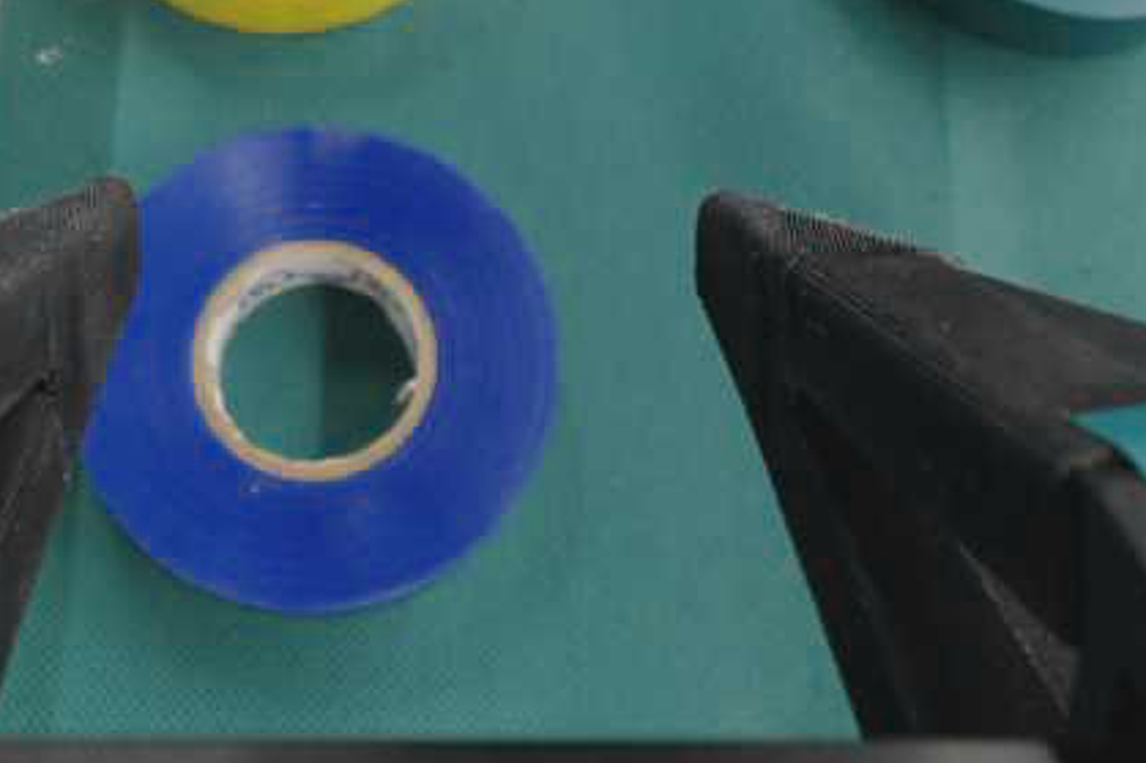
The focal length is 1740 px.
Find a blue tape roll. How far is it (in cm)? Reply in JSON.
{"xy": [277, 540], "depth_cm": 25.5}
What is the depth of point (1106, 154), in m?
0.29
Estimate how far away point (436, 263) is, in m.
0.27
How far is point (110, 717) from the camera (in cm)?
26.2
